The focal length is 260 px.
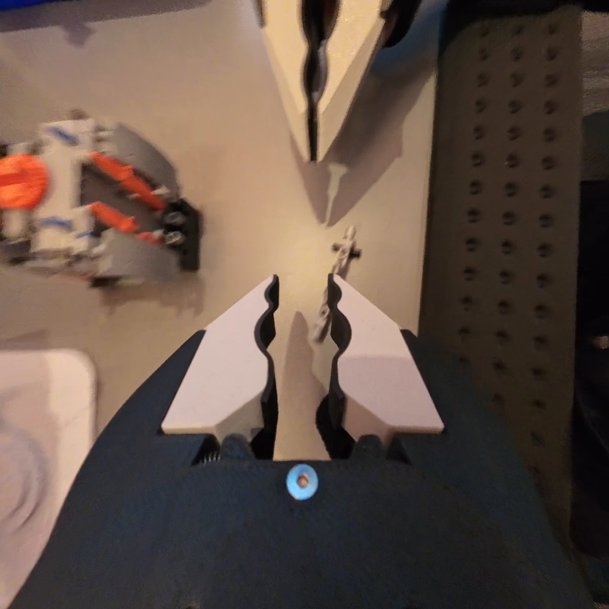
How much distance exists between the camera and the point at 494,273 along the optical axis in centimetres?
18.1

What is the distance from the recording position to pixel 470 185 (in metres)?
0.19

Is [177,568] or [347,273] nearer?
[177,568]

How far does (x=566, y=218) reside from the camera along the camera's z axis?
0.586 feet

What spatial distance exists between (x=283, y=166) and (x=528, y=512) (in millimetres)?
249

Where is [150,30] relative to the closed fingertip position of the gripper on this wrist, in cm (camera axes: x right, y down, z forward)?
(-15.4, -25.7, 10.3)

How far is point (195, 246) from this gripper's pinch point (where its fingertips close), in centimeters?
12.4

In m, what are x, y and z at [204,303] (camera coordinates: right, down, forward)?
(-0.088, -0.001, 0.226)

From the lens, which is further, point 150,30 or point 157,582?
point 150,30

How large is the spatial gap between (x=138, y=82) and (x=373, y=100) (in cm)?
22.9

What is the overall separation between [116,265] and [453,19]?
313mm

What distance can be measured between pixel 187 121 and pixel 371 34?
0.19 metres

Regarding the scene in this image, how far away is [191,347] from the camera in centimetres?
8.6

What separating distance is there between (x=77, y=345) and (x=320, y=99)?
282 mm

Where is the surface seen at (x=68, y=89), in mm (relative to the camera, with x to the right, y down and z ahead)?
(-239, -218, 260)

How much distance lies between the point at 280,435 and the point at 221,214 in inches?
7.76

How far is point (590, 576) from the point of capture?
24.3cm

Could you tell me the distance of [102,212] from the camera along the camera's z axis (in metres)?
0.14

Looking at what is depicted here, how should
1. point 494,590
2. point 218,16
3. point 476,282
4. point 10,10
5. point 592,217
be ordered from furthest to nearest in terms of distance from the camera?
point 10,10, point 218,16, point 592,217, point 476,282, point 494,590

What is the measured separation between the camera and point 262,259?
0.22 metres

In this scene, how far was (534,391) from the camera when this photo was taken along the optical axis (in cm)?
17.1

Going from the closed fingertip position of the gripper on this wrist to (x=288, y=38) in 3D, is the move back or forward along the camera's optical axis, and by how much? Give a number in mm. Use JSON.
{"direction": "back", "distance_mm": 22}

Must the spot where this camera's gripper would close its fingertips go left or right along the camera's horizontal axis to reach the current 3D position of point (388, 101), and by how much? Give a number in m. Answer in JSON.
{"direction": "right", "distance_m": 0.073}

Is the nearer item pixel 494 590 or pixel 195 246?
pixel 494 590

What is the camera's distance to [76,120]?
141mm

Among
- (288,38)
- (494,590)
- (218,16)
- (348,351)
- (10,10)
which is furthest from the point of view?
(10,10)

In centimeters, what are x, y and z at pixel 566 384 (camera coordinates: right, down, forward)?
(17.3, 5.3, 16.9)
